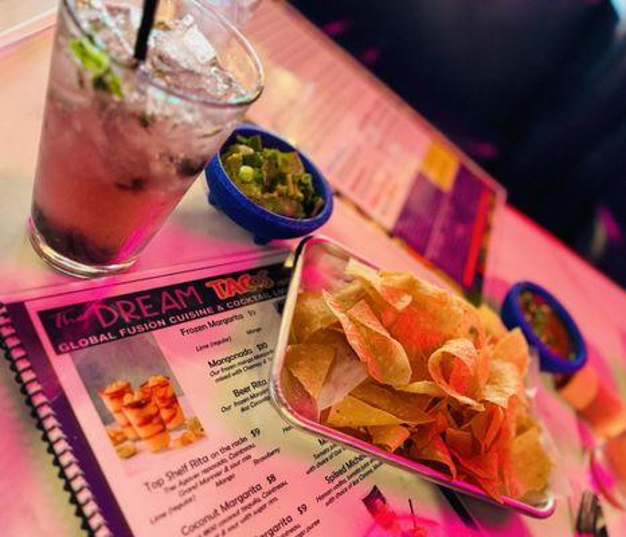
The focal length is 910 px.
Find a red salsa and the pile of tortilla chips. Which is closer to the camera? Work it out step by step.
Red salsa: pixel (547, 324), depth ≈ 83.3 cm
Pile of tortilla chips: pixel (419, 377), depth ≈ 59.7 cm
Compare the depths: 59.7 < 83.3
Answer: pile of tortilla chips
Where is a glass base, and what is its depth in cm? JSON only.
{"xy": [69, 262], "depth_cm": 54.3}
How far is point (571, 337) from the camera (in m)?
0.83
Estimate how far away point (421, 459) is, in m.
0.59
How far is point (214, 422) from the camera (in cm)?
54.3
